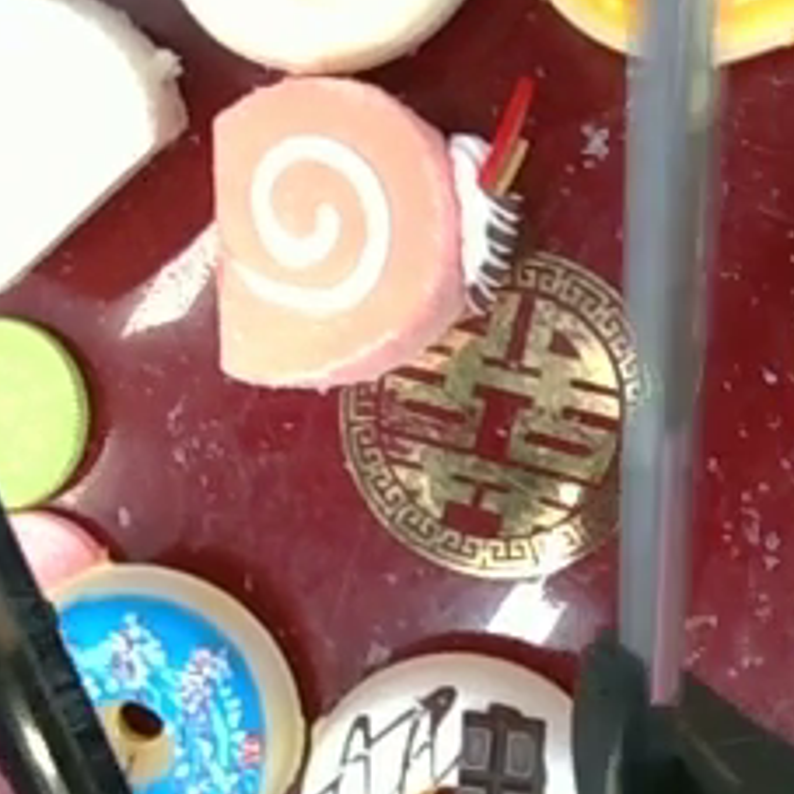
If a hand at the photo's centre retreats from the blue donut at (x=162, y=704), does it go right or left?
right

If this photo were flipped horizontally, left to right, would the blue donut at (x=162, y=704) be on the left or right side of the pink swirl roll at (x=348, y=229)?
right

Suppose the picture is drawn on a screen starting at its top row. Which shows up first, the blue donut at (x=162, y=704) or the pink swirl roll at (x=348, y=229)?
the pink swirl roll

